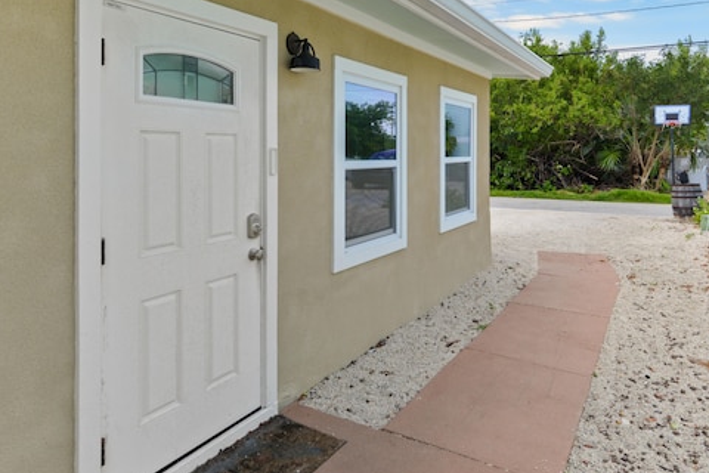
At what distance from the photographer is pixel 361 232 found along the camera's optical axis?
4192 millimetres

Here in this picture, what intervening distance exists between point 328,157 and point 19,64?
2.04m

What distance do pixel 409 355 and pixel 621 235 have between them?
759 centimetres

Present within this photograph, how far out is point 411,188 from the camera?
16.0 feet

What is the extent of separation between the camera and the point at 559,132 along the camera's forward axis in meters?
18.8

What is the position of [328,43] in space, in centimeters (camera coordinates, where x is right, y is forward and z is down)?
(-18, 351, -134)

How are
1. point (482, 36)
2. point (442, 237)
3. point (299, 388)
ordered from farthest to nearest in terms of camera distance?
point (442, 237) → point (482, 36) → point (299, 388)

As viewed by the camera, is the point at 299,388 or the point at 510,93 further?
the point at 510,93

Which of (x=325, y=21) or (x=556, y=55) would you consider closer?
(x=325, y=21)

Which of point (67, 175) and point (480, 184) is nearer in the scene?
point (67, 175)

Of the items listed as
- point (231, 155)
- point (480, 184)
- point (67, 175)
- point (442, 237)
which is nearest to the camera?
point (67, 175)

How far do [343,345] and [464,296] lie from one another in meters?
2.37

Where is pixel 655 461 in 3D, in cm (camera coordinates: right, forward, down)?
(157, 268, 117)

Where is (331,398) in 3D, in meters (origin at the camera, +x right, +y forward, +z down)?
(-0.15, 3.42, 1.06)

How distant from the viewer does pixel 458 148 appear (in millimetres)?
6061

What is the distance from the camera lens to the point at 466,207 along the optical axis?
21.0 feet

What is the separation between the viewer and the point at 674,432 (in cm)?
296

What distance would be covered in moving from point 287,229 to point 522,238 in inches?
295

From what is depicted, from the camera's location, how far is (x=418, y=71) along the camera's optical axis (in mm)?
4834

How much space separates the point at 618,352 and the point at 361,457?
2583 mm

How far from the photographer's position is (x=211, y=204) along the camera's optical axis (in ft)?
8.73

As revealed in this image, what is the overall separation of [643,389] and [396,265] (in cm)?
210

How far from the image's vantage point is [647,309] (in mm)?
5304
